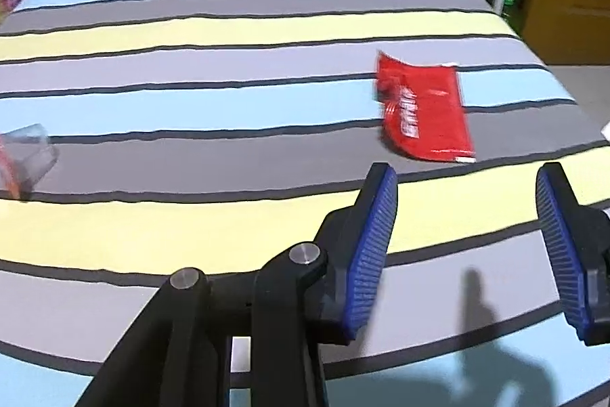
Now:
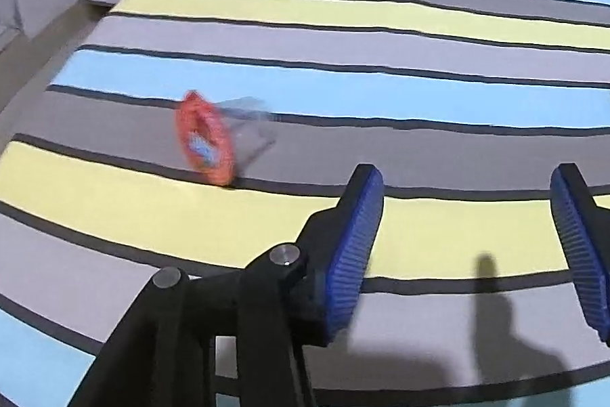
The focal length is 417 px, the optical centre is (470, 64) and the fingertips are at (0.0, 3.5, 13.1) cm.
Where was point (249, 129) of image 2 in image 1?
[38, 151]
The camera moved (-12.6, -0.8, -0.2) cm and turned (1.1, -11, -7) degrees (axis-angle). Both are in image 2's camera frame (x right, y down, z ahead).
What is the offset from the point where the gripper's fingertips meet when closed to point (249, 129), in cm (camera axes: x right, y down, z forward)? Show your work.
Same point in image 1: (38, 151)
Lens distortion: too large to triangulate
Depth ≈ 20.0 cm
Right of the camera ≈ -11.9 cm
Down from the camera ≈ 3.5 cm
From the fingertips = (right, down, depth) - fingertips = (-11.9, 3.5, 20.0) - (0.0, 3.5, 13.1) = (-11.9, 0.0, 6.9) cm
Between the fingers? no
